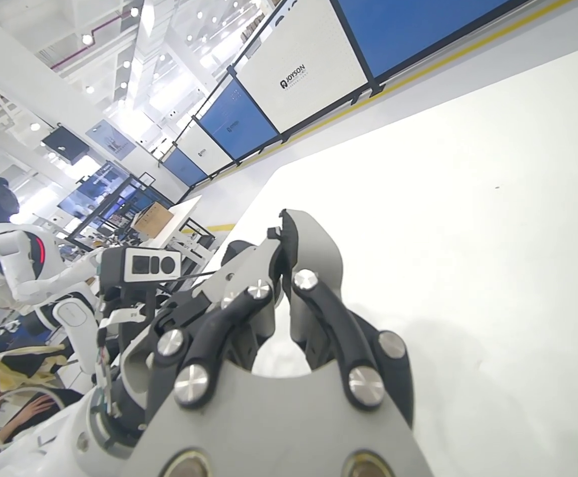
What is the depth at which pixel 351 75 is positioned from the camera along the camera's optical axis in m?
1.997

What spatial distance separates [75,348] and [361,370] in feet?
6.334

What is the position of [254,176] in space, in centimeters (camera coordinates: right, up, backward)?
(-38.8, 75.8, -269.4)

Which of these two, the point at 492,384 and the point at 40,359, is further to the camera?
the point at 40,359

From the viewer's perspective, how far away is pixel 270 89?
2.378m

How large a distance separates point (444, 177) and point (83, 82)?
6.518 m

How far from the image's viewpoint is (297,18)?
71.06 inches

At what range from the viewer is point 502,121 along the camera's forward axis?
0.277m

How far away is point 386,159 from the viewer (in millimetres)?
380

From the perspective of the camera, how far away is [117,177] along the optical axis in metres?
4.035

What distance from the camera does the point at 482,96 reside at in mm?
322

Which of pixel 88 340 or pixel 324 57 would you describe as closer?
pixel 88 340

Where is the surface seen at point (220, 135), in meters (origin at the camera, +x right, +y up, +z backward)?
(-0.969, 1.507, -3.216)

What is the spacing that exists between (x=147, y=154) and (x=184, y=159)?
3.246 feet

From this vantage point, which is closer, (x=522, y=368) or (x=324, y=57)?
(x=522, y=368)

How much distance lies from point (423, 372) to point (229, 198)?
2865 mm

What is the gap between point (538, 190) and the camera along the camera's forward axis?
210mm

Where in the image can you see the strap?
(197, 276)
